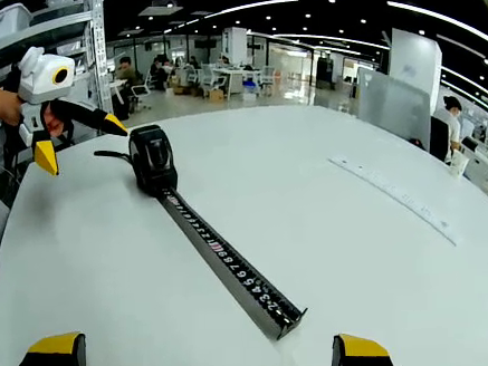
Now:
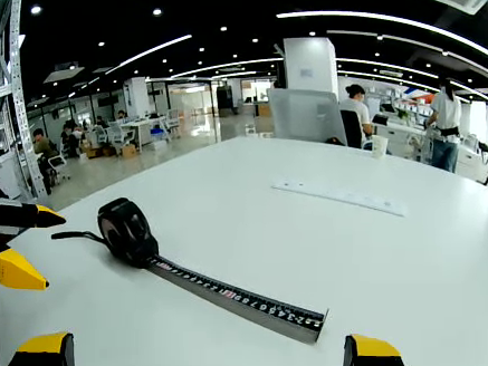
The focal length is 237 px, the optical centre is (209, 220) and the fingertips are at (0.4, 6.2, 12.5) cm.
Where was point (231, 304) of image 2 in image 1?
[213, 258]
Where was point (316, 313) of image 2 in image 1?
[294, 306]
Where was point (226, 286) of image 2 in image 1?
[218, 237]
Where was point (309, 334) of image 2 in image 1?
[274, 327]
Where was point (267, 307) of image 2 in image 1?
[246, 276]
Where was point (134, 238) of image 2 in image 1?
[152, 164]
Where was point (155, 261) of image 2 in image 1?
[168, 194]
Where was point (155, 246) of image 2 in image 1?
[175, 179]
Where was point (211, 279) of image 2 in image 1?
[208, 226]
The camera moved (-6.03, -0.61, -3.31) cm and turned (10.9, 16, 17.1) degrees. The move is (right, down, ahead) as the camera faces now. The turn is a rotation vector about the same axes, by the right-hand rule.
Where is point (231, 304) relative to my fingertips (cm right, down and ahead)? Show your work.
Same point in image 1: (213, 258)
Lens distortion: small
Corrected for the turn = (213, 258) rotated by (-10.9, -16, -17.1) degrees = (164, 315)
Disparity in x = 164 − 231 = -67 px
Pixels from centre = 164 − 209 = -45 px
Depth = (focal length × move right − pixels from centre × move ahead) / disparity = (237 × (-6.03) − (-45) × (-3.31)) / (-67) = (-1429.11 − 148.95) / (-67) = -1578.06 / (-67) = 23.6 cm
Right of the camera ≈ 2.3 cm
Down from the camera ≈ 8.7 cm
Offset = (right, down, depth) − fingertips = (2.3, 8.7, 23.6) − (0.4, 6.2, 12.5) = (1.9, 2.5, 11.1) cm
Between the fingers? no
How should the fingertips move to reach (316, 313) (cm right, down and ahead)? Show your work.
Same point in image 1: (294, 306)
Lens distortion: too large to triangulate
Depth ≈ 19.4 cm
Right of the camera ≈ 10.1 cm
Down from the camera ≈ 8.7 cm
Offset = (right, down, depth) − fingertips = (10.1, 8.7, 19.4) − (0.4, 6.2, 12.5) = (9.7, 2.5, 6.9) cm
Between the fingers? no
